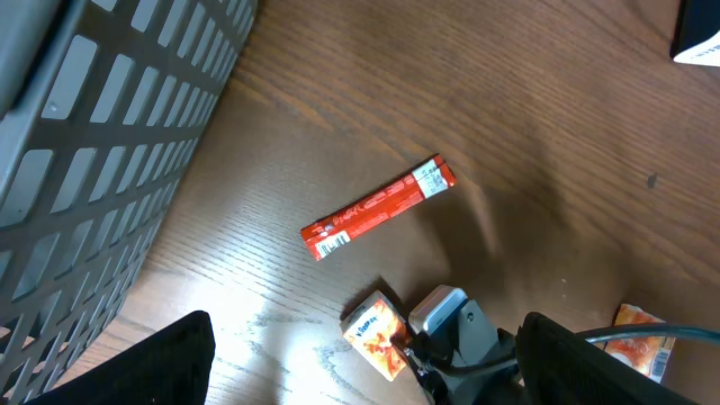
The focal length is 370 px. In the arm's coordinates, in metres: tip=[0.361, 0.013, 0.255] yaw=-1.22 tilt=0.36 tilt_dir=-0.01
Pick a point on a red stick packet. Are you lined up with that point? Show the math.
Red stick packet: pixel (425, 180)
Going straight down, the gripper lands at: (325, 203)
Error right in the image ≈ 0.097 m
Error up in the image ≈ 0.023 m
Image right, in the arm's axes = (cos(yaw), sin(yaw)) = (cos(-1.22), sin(-1.22)) = (0.344, -0.939)
Image up, in the arm's axes = (-sin(yaw), cos(yaw)) = (0.939, 0.344)
Move = error right · image right + error up · image up = 0.097 · (0.344, -0.939) + 0.023 · (0.939, 0.344) = (0.055, -0.083) m
Target = tip + move = (0.361, 0.013) + (0.055, -0.083) = (0.416, -0.070) m
Length of the move = √(0.055² + (-0.083)²) = 0.100 m
Lined up (within 0.02 m)? 0.100 ≥ 0.02, so no
